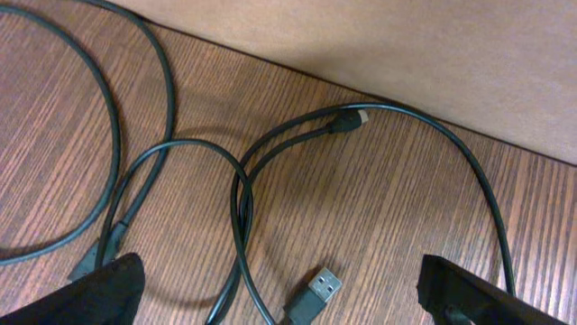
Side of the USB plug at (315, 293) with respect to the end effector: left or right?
Right
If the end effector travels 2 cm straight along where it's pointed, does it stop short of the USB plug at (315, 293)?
Yes
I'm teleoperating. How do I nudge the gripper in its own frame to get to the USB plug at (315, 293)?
Right 1.5 cm, down 4.9 cm, forward 3.3 cm
